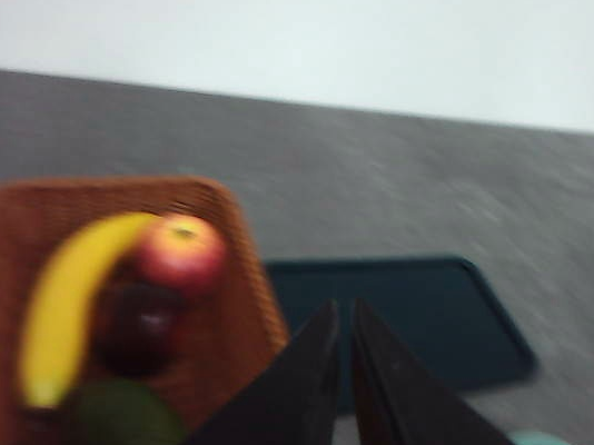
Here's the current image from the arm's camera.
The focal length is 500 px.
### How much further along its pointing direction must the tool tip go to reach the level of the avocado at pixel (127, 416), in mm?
About 122 mm.

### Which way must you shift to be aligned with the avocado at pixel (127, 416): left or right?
Left.

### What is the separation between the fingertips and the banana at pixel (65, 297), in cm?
About 30.2 cm.

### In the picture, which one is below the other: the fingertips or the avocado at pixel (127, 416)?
The avocado at pixel (127, 416).

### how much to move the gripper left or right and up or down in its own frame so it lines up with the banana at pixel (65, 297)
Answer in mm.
194 mm to the left, then 120 mm down.

